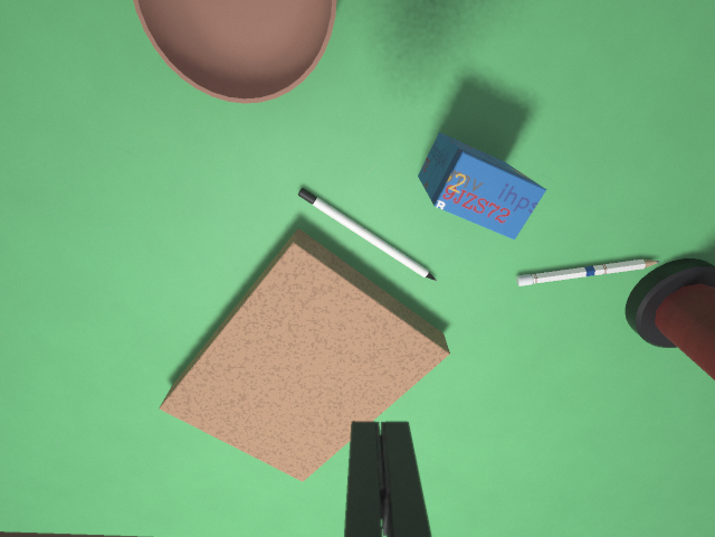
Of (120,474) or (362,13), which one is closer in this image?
(362,13)

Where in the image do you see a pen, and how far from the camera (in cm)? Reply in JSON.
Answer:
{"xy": [364, 233], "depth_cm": 35.4}

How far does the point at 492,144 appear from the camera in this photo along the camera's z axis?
1.076 ft

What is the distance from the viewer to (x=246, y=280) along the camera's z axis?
0.383 m

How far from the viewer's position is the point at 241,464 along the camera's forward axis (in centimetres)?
50.0

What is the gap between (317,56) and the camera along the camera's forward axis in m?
0.267

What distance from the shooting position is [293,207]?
35.1cm

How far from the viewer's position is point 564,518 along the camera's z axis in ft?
1.806

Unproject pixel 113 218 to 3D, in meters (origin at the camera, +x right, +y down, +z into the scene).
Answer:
(-0.214, -0.044, 0.355)

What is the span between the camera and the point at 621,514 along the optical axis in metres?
0.546

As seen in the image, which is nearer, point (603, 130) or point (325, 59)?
point (325, 59)

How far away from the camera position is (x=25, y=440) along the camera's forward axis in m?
0.479

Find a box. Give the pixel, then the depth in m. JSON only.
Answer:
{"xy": [478, 187], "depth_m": 0.260}

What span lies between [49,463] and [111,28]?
503mm

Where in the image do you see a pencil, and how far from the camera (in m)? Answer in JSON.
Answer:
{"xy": [583, 272], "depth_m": 0.370}

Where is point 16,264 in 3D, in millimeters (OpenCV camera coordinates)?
(-316, -4, 375)

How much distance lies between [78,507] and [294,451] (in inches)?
13.23

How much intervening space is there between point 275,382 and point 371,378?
94 millimetres

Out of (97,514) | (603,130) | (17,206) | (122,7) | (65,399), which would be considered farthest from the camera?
(97,514)

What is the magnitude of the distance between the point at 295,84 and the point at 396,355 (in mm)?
246
